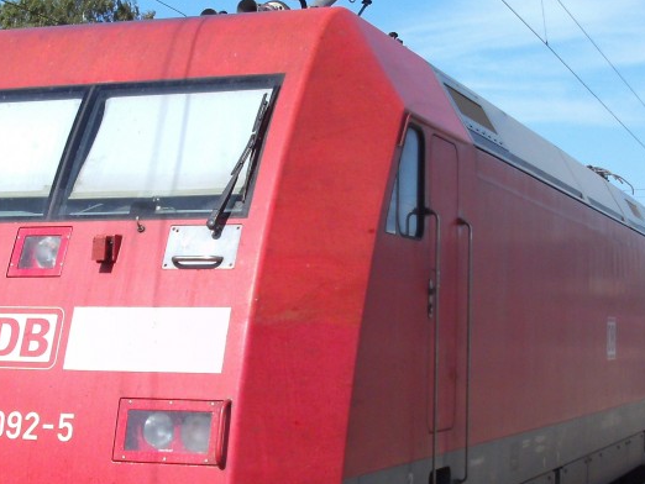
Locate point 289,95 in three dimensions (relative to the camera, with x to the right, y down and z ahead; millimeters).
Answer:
(-143, -637, 5648)

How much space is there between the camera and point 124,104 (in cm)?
598

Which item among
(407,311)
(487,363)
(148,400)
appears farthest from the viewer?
(487,363)

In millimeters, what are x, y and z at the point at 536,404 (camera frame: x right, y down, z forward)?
(1460, 1108, 8786)

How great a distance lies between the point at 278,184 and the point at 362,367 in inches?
33.9

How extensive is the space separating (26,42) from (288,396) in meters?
2.46

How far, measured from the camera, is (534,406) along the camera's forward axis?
28.6ft

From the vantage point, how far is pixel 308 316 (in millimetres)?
5332

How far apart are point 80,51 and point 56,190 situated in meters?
0.80

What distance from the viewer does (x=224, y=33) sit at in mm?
6025

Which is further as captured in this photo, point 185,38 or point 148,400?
point 185,38

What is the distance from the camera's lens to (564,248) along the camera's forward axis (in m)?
9.89

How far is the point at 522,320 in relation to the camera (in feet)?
27.4

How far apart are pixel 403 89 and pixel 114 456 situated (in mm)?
2299

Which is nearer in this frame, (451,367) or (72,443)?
(72,443)

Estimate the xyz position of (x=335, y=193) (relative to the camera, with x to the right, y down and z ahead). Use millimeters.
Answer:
(56, -211, 5612)

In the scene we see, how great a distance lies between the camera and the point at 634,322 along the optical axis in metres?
13.5

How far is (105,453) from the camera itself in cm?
507

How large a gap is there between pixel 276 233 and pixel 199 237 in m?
0.34

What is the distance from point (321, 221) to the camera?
552 cm

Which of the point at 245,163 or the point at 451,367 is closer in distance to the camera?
the point at 245,163

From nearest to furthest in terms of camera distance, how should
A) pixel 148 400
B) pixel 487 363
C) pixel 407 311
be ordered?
pixel 148 400, pixel 407 311, pixel 487 363

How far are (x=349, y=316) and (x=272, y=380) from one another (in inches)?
20.6
